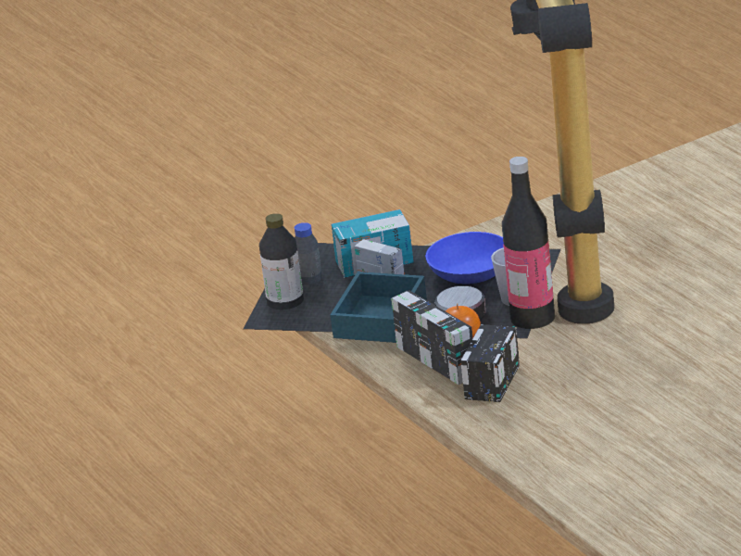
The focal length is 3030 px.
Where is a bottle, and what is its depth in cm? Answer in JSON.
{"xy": [527, 254], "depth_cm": 505.3}
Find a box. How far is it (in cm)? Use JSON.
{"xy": [378, 258], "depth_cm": 527.2}
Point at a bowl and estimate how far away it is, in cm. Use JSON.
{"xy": [464, 257], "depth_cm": 534.9}
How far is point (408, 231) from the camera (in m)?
5.335
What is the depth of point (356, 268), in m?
5.343
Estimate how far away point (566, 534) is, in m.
4.611
